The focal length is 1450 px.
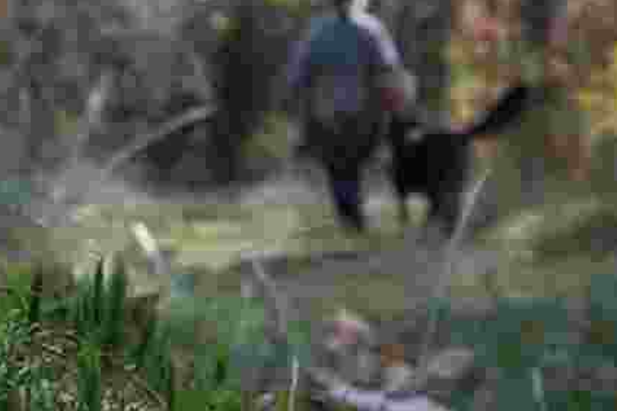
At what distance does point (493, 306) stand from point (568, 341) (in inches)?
29.8

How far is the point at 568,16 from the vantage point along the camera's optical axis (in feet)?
44.7

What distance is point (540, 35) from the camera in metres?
16.5

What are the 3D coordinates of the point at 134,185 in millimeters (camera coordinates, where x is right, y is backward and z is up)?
(-1914, -15896, 213)

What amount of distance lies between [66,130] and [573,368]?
132 inches

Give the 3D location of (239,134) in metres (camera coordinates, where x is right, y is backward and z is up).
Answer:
(-1.14, -24.03, 1.17)

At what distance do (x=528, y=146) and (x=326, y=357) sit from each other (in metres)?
10.4

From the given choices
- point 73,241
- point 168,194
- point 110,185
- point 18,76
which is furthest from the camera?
point 168,194

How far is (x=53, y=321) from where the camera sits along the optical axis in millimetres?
2211

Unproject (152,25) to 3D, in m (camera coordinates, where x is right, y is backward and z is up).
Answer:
(-1.84, -16.93, 2.13)

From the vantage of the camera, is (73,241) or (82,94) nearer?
(73,241)

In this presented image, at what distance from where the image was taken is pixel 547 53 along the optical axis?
12.8 metres

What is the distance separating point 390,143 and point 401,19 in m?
16.0

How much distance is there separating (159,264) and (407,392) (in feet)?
3.98

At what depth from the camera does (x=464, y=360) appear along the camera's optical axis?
5.87m

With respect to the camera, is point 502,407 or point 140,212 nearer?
point 502,407

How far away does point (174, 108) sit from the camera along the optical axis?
24.4m

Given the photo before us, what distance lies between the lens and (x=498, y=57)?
24.7m

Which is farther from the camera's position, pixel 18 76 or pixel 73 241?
pixel 18 76

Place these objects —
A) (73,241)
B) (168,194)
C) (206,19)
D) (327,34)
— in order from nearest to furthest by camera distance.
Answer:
(73,241) < (327,34) < (168,194) < (206,19)

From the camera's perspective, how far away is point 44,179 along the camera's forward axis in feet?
18.9

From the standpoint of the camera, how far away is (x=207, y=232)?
1231cm

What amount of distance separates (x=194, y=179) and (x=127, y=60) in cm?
874
